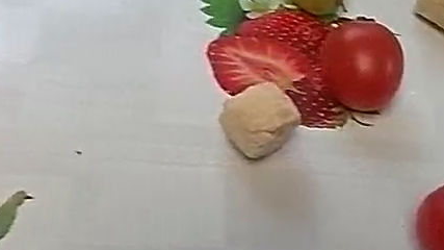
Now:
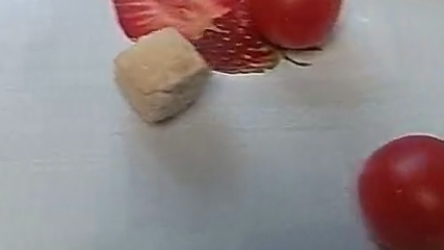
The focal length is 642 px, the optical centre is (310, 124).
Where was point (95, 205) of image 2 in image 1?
[197, 223]
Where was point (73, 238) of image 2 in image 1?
[179, 248]
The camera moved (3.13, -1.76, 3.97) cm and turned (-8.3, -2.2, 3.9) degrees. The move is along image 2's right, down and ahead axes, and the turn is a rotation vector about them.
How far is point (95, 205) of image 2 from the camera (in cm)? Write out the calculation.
Same point in image 1: (197, 223)
Lens distortion: too large to triangulate
Estimated depth ≈ 16.5 cm
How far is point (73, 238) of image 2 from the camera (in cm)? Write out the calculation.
Same point in image 1: (179, 248)
Lens distortion: too large to triangulate
Estimated depth ≈ 16.0 cm
